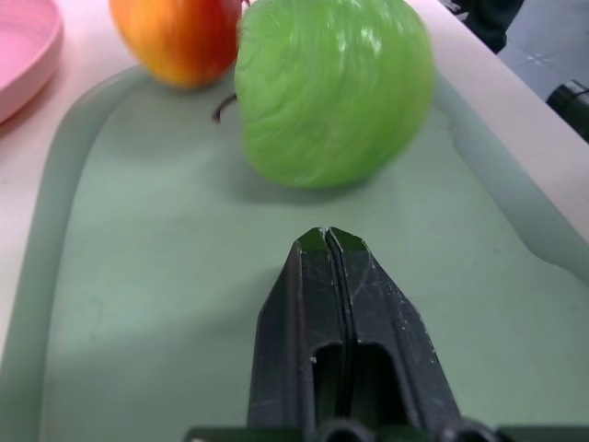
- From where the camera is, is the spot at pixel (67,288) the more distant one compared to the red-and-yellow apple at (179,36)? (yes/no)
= No.
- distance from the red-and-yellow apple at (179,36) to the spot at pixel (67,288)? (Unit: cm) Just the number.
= 11.5
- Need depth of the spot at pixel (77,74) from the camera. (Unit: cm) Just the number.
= 21.7
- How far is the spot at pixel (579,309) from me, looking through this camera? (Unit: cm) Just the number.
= 11.6
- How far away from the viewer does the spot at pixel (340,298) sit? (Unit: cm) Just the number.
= 6.6
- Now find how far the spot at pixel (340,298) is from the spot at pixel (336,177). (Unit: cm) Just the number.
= 6.3
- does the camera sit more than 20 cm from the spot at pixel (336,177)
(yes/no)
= No.
